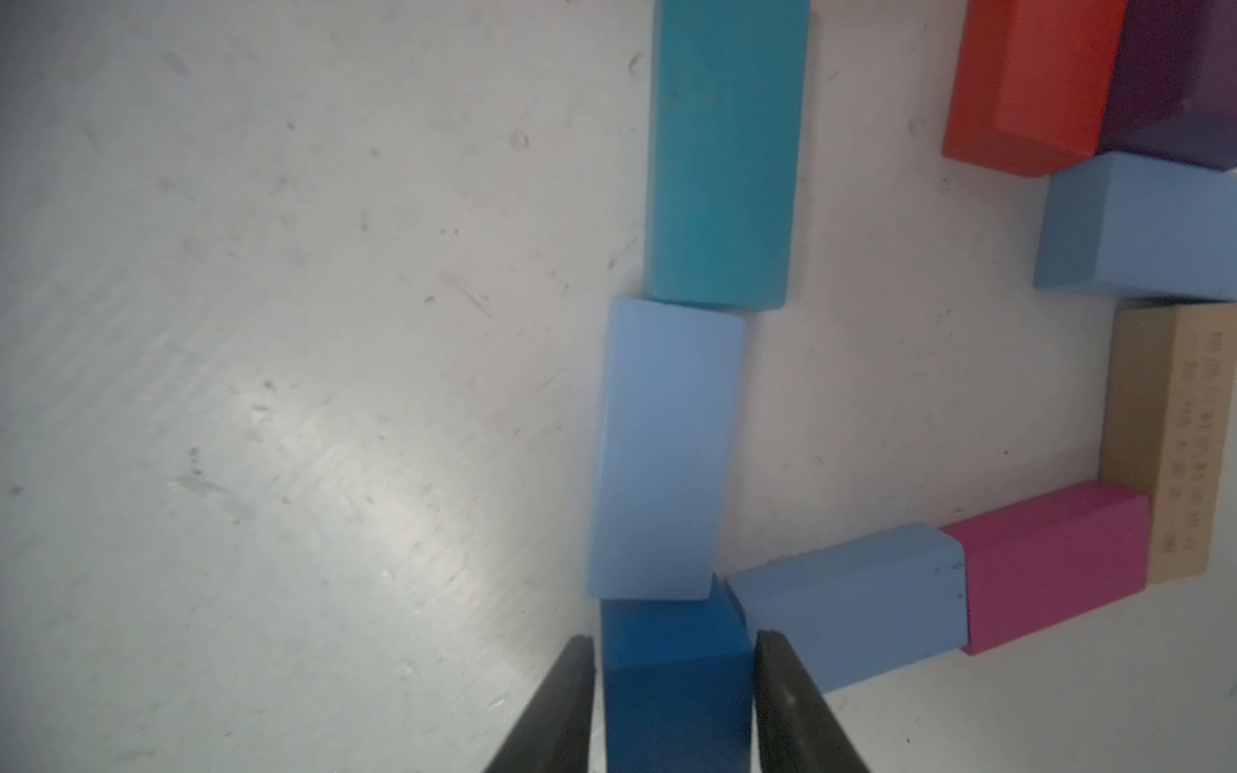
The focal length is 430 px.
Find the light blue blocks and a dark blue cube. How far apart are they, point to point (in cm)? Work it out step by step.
Light blue blocks: pixel (661, 449), depth ≈ 8.8 cm
Dark blue cube: pixel (670, 676), depth ≈ 7.8 cm
Gap in the image plane ≈ 3.7 cm
Depth gap = 8.8 - 7.8 = 1.0 cm
Distance = √(gap in the image plane² + depth gap²) = √(3.7² + 1.0²) = 3.8 cm
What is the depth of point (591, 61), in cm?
8.7
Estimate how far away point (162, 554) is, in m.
0.086
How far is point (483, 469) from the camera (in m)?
0.095
